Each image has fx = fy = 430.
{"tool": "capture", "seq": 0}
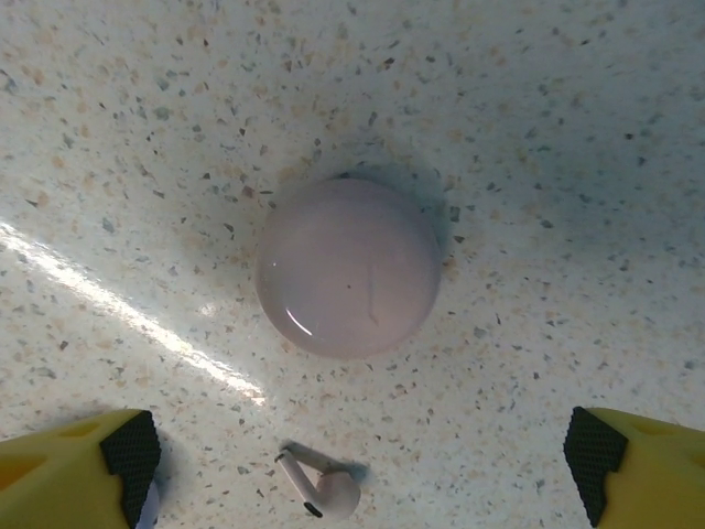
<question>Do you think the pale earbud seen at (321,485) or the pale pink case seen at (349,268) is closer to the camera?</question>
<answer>The pale pink case</answer>
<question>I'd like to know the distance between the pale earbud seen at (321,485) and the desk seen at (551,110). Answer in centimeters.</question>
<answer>13.9 centimetres</answer>
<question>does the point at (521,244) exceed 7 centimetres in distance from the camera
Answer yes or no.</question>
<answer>Yes</answer>
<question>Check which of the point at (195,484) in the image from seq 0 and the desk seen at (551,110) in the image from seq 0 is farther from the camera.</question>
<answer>The point at (195,484) in the image from seq 0</answer>
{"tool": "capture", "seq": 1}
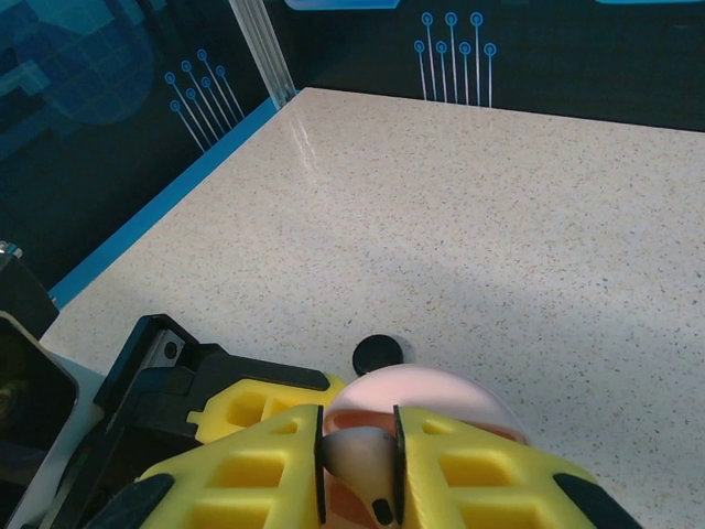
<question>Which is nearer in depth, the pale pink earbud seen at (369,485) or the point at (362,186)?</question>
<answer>The pale pink earbud seen at (369,485)</answer>
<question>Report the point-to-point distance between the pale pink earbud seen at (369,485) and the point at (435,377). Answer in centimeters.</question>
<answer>3.0 centimetres</answer>
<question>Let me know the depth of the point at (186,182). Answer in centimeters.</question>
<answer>74.2 centimetres</answer>
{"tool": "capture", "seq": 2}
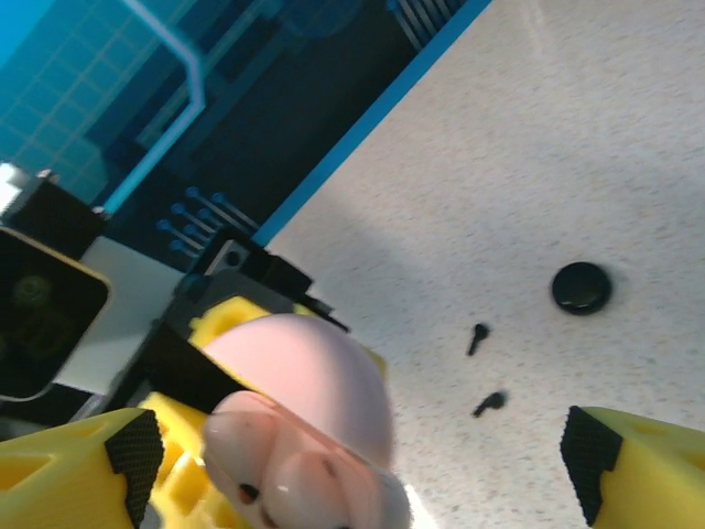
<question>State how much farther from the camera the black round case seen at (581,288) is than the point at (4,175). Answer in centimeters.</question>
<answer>22.9 centimetres</answer>
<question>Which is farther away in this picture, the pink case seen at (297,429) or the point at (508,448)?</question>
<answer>The point at (508,448)</answer>
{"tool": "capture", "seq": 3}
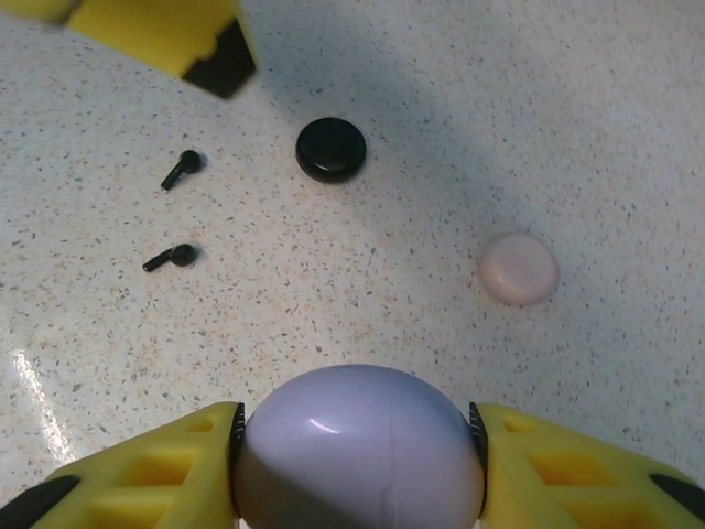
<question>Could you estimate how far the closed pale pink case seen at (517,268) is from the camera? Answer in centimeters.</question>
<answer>27.8 centimetres</answer>
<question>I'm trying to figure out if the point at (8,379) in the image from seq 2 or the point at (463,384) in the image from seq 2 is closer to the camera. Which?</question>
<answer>The point at (8,379) in the image from seq 2</answer>
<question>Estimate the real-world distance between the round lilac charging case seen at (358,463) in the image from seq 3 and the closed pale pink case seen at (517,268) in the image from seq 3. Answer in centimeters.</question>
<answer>23.4 centimetres</answer>
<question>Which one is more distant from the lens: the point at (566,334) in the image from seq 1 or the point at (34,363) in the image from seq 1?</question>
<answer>The point at (566,334) in the image from seq 1</answer>
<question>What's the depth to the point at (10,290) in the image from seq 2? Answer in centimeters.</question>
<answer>11.4 centimetres</answer>
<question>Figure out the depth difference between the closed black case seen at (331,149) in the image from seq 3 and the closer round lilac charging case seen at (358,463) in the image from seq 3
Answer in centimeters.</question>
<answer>21.9 centimetres</answer>
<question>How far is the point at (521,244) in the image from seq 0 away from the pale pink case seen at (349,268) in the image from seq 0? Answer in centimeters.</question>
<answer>5.6 centimetres</answer>
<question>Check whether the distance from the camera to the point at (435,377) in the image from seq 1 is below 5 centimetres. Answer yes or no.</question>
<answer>No</answer>
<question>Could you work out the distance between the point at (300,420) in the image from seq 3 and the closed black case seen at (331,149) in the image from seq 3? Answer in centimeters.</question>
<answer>24.2 centimetres</answer>
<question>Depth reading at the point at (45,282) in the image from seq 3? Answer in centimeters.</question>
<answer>25.7 centimetres</answer>
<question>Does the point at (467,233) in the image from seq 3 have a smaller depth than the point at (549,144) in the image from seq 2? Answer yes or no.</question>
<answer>Yes</answer>
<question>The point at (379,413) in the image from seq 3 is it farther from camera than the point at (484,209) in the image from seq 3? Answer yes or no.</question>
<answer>No</answer>
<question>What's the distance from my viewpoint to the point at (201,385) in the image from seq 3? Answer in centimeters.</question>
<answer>24.8 centimetres</answer>
